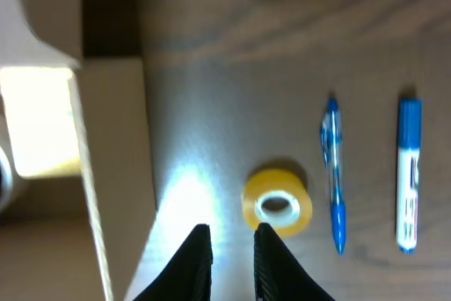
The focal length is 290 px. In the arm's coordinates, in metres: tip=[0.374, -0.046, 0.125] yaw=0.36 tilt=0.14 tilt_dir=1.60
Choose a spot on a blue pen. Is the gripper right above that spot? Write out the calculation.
Blue pen: pixel (331, 128)
Going straight down, the gripper lands at: (225, 134)
Error right in the image ≈ 0.082 m
Error up in the image ≈ 0.007 m
Image right, in the arm's axes = (cos(yaw), sin(yaw)) = (cos(0.36), sin(0.36)) = (0.936, 0.352)
Image up, in the arm's axes = (-sin(yaw), cos(yaw)) = (-0.352, 0.936)
Move = error right × image right + error up × image up = 0.082 × (0.936, 0.352) + 0.007 × (-0.352, 0.936) = (0.074, 0.035) m
New position = tip + move = (0.374, -0.046) + (0.074, 0.035) = (0.448, -0.011) m
Distance to move = √(0.074² + 0.035²) = 0.082 m
Lined up (within 0.02 m)? 0.082 ≥ 0.02, so no
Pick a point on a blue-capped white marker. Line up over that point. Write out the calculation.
Blue-capped white marker: pixel (409, 104)
Going straight down, the gripper lands at: (225, 134)
Error right in the image ≈ 0.136 m
Error up in the image ≈ 0.026 m
Image right, in the arm's axes = (cos(yaw), sin(yaw)) = (cos(0.36), sin(0.36)) = (0.936, 0.352)
Image up, in the arm's axes = (-sin(yaw), cos(yaw)) = (-0.352, 0.936)
Move = error right × image right + error up × image up = 0.136 × (0.936, 0.352) + 0.026 × (-0.352, 0.936) = (0.118, 0.072) m
New position = tip + move = (0.374, -0.046) + (0.118, 0.072) = (0.492, 0.026) m
Distance to move = √(0.118² + 0.072²) = 0.138 m
Lined up already (within 0.02 m)? 0.138 ≥ 0.02, so no
